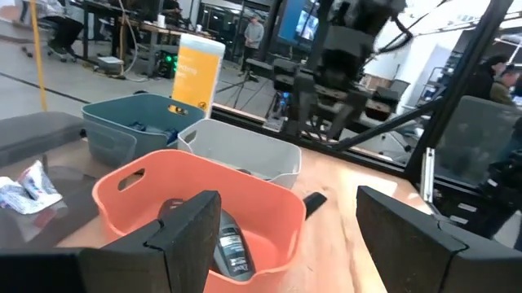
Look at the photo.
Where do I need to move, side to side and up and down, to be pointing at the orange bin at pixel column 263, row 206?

0.4 inches left / 5.3 inches down

